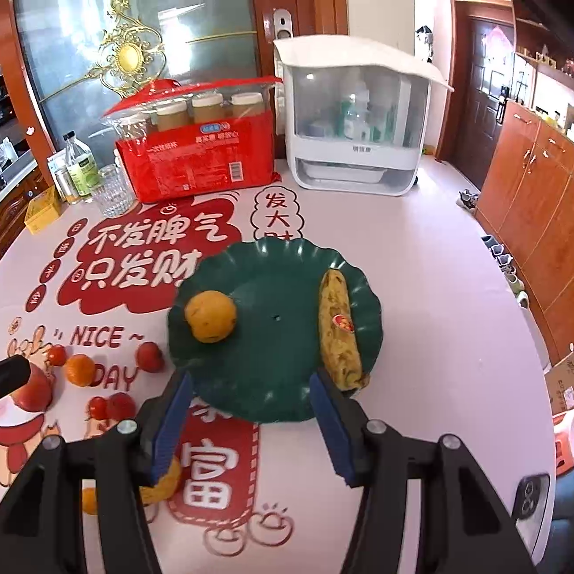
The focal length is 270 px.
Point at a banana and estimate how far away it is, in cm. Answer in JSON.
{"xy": [336, 331], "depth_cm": 25.2}
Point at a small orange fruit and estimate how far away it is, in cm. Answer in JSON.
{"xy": [78, 369], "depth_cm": 26.1}
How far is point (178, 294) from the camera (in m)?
0.32
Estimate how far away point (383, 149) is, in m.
0.36
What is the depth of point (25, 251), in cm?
49.0
